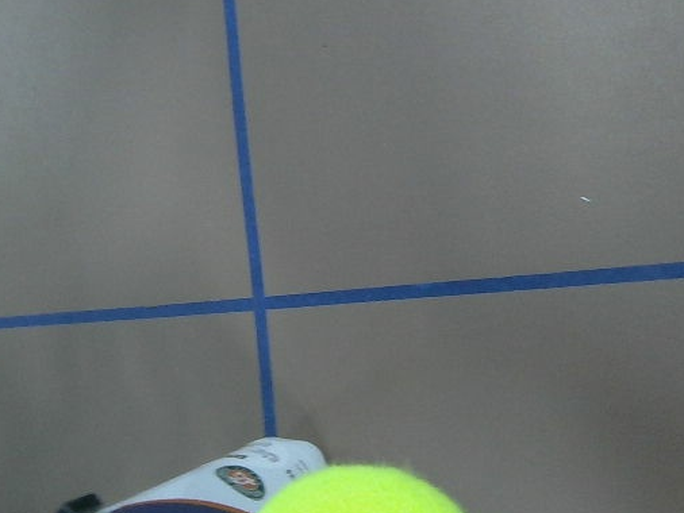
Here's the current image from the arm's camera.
From the viewpoint of this photo, the point at (x=442, y=309) is 0.436 metres away.
The z-distance from the camera to the point at (x=14, y=207) is 0.540 metres.
From the camera's viewpoint, the closer of the point at (x=135, y=83) and the point at (x=648, y=174) is the point at (x=648, y=174).
As far as I can tell, the point at (x=279, y=234) is 0.471 metres from the camera.
Along the camera's viewing axis, the point at (x=158, y=492) is 0.302 metres out.
